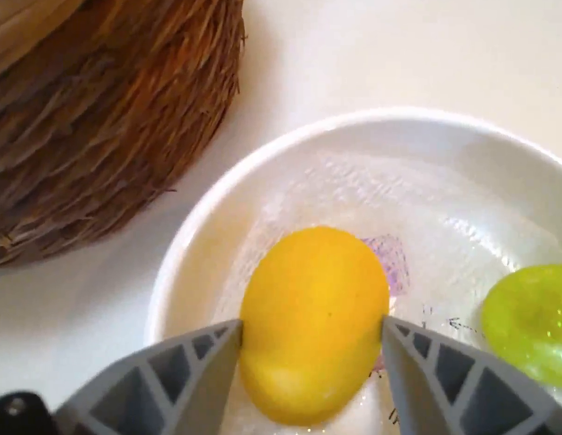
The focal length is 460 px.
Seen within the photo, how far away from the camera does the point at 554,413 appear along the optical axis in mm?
75

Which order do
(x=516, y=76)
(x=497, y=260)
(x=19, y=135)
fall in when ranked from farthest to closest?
(x=516, y=76)
(x=497, y=260)
(x=19, y=135)

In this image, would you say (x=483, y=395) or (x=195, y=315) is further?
(x=195, y=315)

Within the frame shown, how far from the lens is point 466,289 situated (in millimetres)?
149

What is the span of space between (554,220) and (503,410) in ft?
0.24

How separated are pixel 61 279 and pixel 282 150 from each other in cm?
10.6

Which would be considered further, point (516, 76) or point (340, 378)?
point (516, 76)

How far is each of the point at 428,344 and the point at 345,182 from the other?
6.3cm

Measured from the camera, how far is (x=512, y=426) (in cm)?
7.8

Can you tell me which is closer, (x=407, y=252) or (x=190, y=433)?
(x=190, y=433)

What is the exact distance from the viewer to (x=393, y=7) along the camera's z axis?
0.778 feet

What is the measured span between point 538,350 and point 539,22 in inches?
7.74

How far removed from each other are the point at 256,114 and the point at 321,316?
118 millimetres

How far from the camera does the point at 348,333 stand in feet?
0.39

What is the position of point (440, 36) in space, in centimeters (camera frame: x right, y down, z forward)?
(8.3, -9.5, 22.5)

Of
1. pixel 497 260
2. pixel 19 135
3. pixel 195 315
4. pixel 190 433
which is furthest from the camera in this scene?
pixel 497 260

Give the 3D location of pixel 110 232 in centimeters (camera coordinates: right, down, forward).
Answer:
(-6.7, 0.6, 17.8)

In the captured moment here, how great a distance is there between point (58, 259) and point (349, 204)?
0.12 m

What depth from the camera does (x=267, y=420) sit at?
0.446 feet

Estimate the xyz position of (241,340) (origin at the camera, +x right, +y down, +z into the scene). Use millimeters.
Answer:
(-11, 34, 126)

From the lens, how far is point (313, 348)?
117mm

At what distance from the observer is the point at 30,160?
4.63 inches

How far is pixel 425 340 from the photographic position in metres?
0.11
